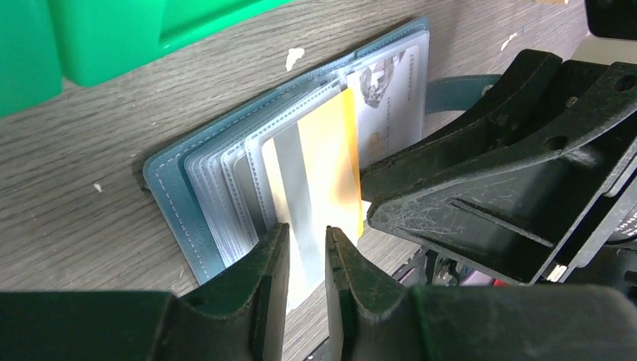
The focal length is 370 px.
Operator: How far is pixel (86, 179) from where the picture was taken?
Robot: approximately 10.4 cm
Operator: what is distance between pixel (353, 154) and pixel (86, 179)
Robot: approximately 11.1 cm
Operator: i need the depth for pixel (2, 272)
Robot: approximately 9.7 cm
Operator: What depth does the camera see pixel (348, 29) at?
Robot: approximately 16.2 cm
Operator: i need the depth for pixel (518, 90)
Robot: approximately 18.4 cm
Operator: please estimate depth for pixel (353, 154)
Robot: approximately 17.7 cm
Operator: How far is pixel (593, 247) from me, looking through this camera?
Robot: approximately 16.5 cm
